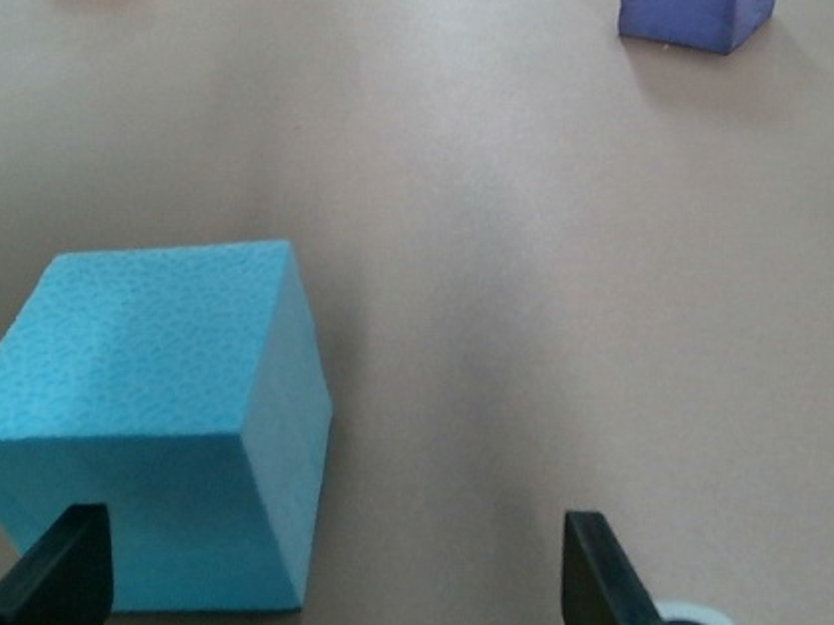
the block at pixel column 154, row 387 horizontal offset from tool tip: Left: 0.037 m.
